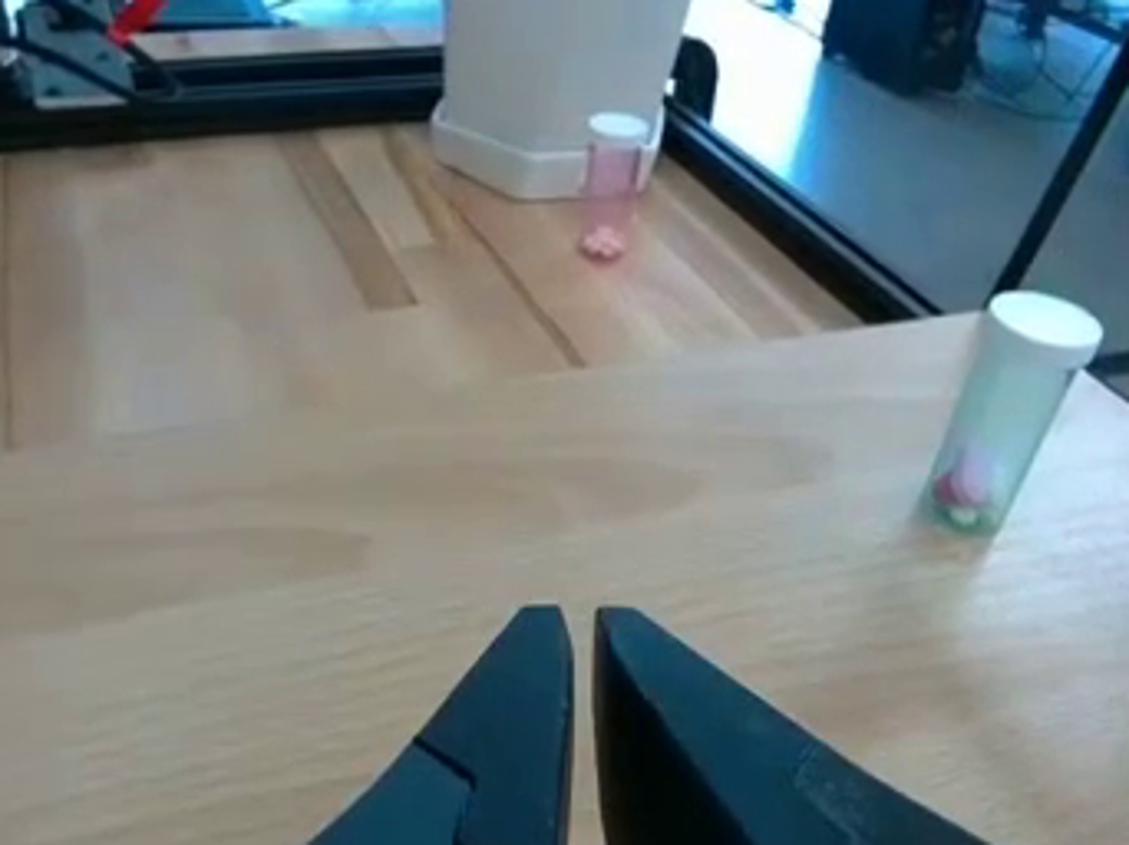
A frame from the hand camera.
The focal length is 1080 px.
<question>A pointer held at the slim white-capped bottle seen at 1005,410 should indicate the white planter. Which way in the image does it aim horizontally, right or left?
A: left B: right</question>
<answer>A: left</answer>
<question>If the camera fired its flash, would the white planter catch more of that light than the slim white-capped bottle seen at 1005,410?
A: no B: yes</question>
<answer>A: no</answer>
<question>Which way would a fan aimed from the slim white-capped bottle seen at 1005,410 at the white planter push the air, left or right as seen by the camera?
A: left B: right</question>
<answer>A: left</answer>
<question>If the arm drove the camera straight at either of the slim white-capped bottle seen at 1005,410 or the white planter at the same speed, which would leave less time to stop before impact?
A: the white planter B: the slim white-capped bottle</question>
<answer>B: the slim white-capped bottle</answer>
